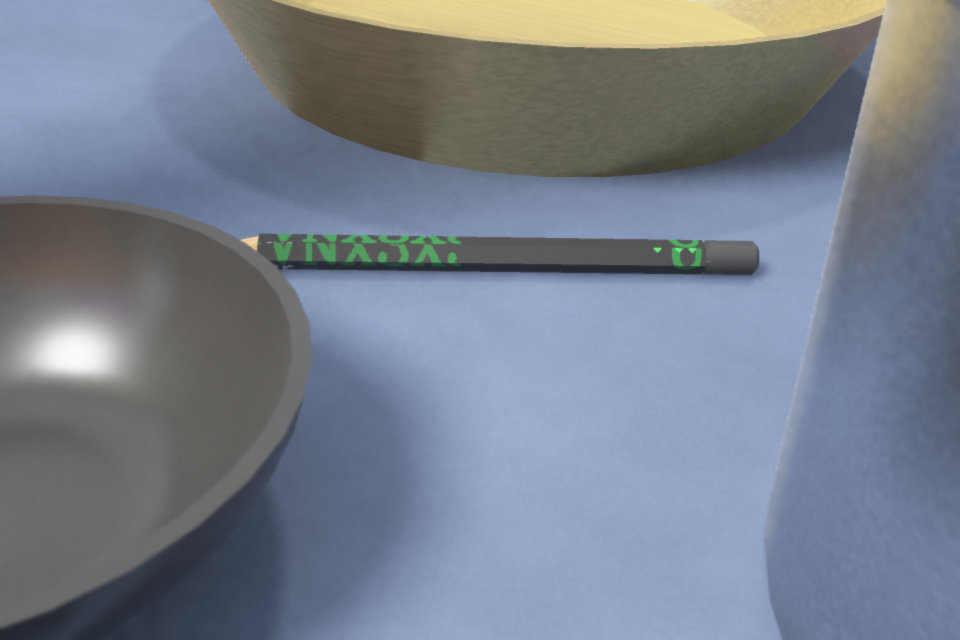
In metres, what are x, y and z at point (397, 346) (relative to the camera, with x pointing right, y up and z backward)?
(-0.017, -0.006, -0.213)

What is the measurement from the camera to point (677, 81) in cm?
25.4

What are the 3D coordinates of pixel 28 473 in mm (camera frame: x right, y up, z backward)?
(-75, -26, -171)

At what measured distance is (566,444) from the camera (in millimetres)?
190

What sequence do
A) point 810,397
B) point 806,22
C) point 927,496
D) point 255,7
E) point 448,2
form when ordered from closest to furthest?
point 927,496, point 810,397, point 255,7, point 806,22, point 448,2

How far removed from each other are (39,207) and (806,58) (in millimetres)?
189

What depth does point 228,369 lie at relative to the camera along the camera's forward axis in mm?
177

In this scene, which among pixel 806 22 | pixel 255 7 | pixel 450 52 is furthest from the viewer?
pixel 806 22

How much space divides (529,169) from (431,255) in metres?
0.060

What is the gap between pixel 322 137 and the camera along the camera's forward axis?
0.980 feet

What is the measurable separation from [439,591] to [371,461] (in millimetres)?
32

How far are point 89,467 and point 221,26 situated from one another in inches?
9.64

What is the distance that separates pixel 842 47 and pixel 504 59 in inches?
3.78

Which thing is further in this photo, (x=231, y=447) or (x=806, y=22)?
(x=806, y=22)

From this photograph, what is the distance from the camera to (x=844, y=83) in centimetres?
35.7

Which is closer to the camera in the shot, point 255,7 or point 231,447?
point 231,447

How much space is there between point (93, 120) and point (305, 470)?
0.169 metres

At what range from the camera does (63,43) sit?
0.354 metres

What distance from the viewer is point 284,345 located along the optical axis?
6.35 inches

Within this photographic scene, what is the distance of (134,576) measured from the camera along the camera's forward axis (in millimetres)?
118

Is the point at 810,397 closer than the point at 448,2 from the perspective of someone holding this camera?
Yes

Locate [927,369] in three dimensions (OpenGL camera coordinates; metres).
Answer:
(0.048, -0.005, -0.110)

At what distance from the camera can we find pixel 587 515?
6.87 inches
